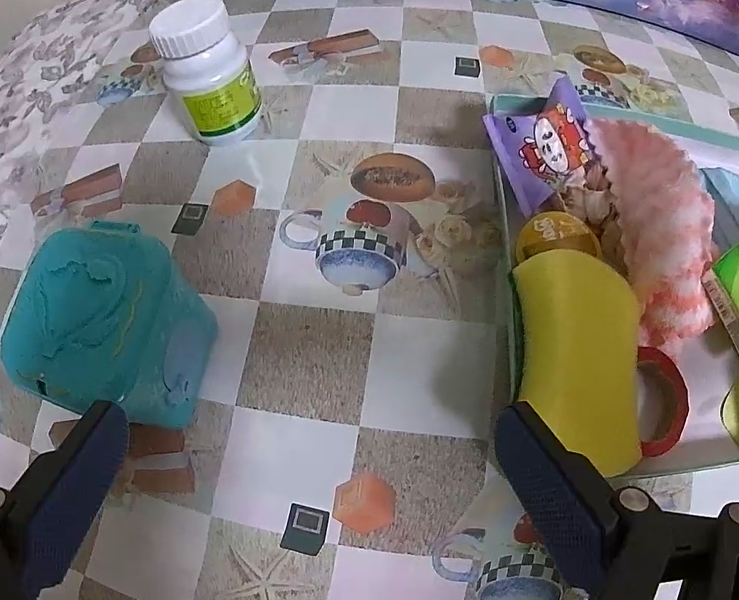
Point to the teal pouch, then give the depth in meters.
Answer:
(107, 318), 0.153 meters

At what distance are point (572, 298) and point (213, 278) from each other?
19.8 cm

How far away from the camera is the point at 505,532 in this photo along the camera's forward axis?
0.635 ft

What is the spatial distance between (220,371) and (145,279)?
3.39 inches

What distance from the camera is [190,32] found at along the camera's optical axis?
20.8cm

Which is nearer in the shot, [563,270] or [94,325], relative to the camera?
[94,325]

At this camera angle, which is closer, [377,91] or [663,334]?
[663,334]

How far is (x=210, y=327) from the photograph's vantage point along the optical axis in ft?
0.75

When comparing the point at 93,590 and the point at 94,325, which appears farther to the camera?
the point at 93,590

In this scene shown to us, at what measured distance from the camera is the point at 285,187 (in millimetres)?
280

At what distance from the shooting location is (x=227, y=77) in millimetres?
246

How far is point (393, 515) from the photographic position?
200mm

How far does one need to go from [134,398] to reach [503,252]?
8.22 inches

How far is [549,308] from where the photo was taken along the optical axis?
176 millimetres

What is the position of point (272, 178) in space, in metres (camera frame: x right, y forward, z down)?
(-0.064, 0.284, -0.081)

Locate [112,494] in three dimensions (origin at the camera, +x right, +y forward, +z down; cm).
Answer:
(-14.0, 20.3, 11.3)

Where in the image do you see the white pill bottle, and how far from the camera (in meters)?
[209, 71], 0.236 meters

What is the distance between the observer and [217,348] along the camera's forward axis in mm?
238

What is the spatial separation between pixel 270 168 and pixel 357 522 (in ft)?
0.74
